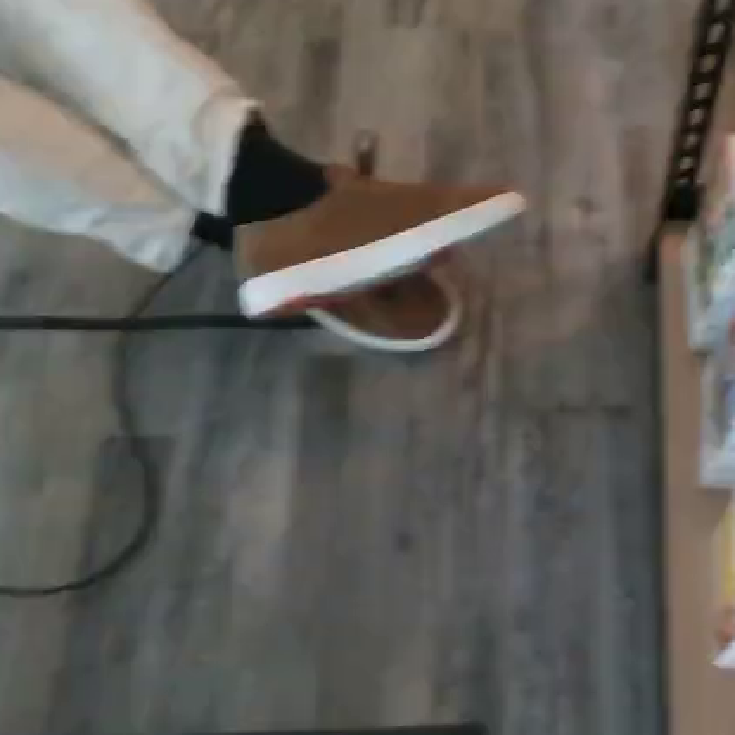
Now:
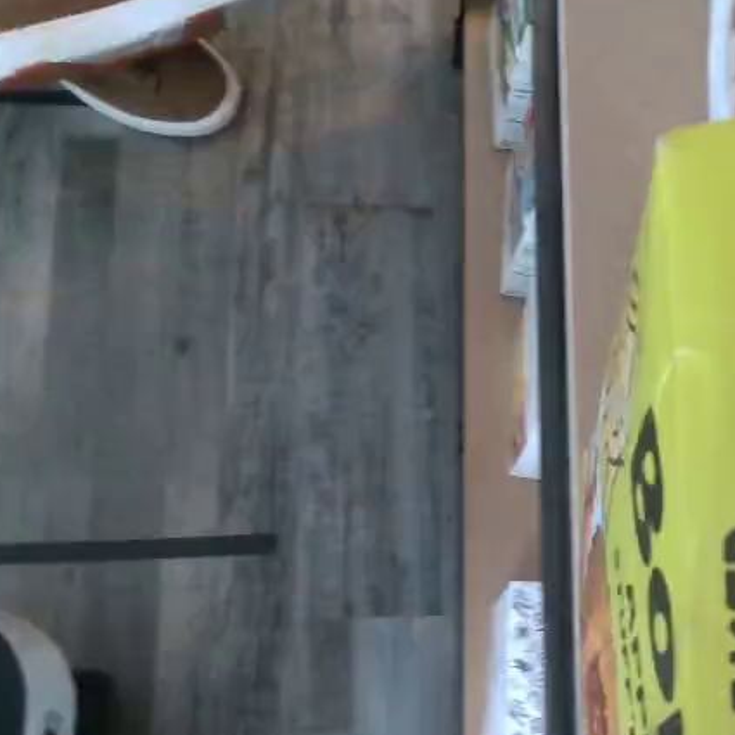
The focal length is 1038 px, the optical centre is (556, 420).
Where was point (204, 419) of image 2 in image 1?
[422, 610]
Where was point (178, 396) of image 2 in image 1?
[399, 589]
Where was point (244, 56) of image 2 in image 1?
[465, 279]
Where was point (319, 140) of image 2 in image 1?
[525, 351]
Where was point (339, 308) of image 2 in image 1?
[544, 503]
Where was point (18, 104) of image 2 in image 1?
[267, 329]
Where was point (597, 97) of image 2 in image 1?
out of view
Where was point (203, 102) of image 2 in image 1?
[429, 322]
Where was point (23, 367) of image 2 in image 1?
[263, 562]
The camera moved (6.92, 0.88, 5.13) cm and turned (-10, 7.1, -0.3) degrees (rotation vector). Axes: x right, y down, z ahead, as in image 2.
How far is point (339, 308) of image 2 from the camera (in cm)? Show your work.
In image 1: (544, 503)
Lens distortion: small
Corrected for the turn = (544, 503) rotated by (10, -7.1, 0.3) degrees = (414, 321)
Parallax in x = 414 - 339 = 75 px
Pixels from centre = 414 - 556 = -142 px
Depth = (focal length × move right - pixels from centre × move ahead) / parallax = (1038 × 6.92 - (-142) × 5.13) / 75 = (7182.96 - (-728.46)) / 75 = 7911.42 / 75 = 105.5 cm
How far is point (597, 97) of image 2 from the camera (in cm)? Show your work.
In image 1: out of view, so can't triangulate
Depth ≈ 32.8 cm
